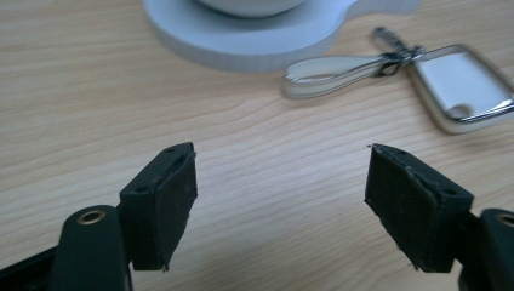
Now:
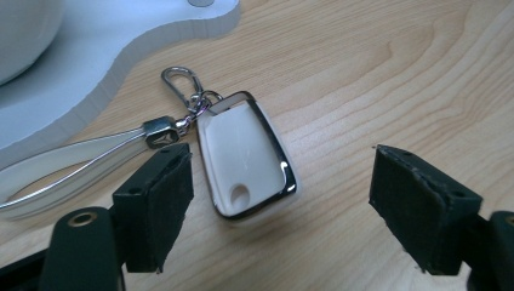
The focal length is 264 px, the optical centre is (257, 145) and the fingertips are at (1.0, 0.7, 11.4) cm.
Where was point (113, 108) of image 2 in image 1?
[337, 46]
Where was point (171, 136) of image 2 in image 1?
[396, 68]
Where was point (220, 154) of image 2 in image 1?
[440, 83]
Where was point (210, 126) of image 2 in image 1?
[426, 66]
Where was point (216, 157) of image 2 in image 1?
[436, 84]
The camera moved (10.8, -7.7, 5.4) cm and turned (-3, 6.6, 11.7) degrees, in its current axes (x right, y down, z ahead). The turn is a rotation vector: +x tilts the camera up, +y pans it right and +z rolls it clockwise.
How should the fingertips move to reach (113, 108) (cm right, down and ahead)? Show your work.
In image 1: (337, 46)
Lens distortion: small
Corrected for the turn = (337, 46) rotated by (3, -6.6, -11.7) degrees = (284, 21)
Shift in x = 284 - 113 = 171 px
Pixels from centre = 284 - 257 = 27 px
Depth = (focal length * move right - pixels from centre * move ahead) / shift = (264 * 10.8 - 27 * 5.4) / 171 = (2851.2 - 145.8) / 171 = 2705.4 / 171 = 15.8 cm
Right of the camera = (x - centre x) * depth / focal length = (113 - 257) * 15.8 / 264 = -8.6 cm
Down from the camera = (y - centre y) * depth / focal length = (108 - 145) * 15.8 / 264 = -2.2 cm
From the fingertips = (right, down, depth) - fingertips = (-8.6, -2.2, 15.8) - (1.0, 0.7, 11.4) = (-9.6, -2.9, 4.4) cm
Between the fingers? no
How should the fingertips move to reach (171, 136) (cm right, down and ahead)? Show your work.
In image 1: (396, 68)
Lens distortion: small
Corrected for the turn = (396, 68) rotated by (3, -6.6, -11.7) degrees = (343, 34)
Shift in x = 343 - 171 = 172 px
Pixels from centre = 343 - 257 = 86 px
Depth = (focal length * move right - pixels from centre * move ahead) / shift = (264 * 10.8 - 86 * 5.4) / 172 = (2851.2 - 464.4) / 172 = 2386.8 / 172 = 13.9 cm
Right of the camera = (x - centre x) * depth / focal length = (171 - 257) * 13.9 / 264 = -4.5 cm
Down from the camera = (y - centre y) * depth / focal length = (136 - 145) * 13.9 / 264 = -0.5 cm
From the fingertips = (right, down, depth) - fingertips = (-4.5, -0.5, 13.9) - (1.0, 0.7, 11.4) = (-5.5, -1.2, 2.5) cm
Between the fingers? no
